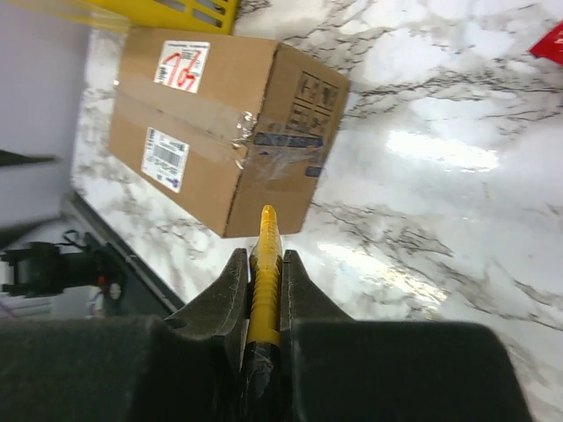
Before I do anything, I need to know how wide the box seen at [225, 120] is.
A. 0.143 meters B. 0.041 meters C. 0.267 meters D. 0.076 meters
A
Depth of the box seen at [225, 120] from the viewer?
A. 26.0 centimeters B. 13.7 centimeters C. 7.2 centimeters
A
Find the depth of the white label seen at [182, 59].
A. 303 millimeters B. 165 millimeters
A
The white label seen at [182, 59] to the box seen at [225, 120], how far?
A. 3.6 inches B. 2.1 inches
A
